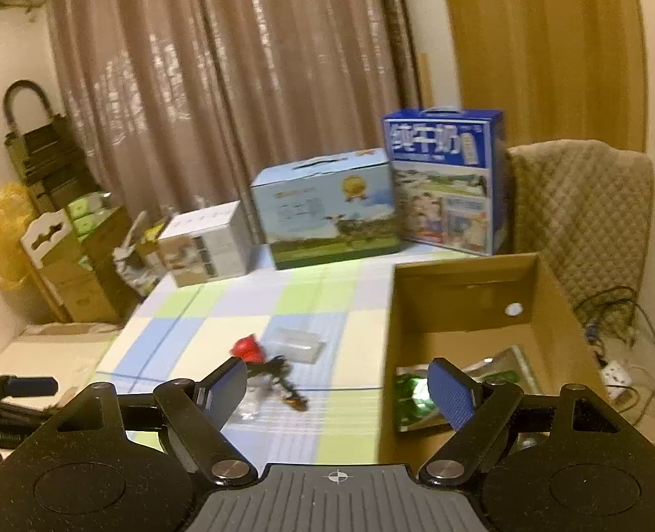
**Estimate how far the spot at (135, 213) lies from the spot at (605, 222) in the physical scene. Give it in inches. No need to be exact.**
I'd say 82 in.

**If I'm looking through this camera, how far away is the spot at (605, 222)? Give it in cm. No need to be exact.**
68 cm or so.

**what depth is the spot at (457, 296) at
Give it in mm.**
Depth: 501 mm.

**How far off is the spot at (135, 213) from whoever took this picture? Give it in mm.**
Its depth is about 1843 mm.

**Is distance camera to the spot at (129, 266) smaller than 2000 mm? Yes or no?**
yes

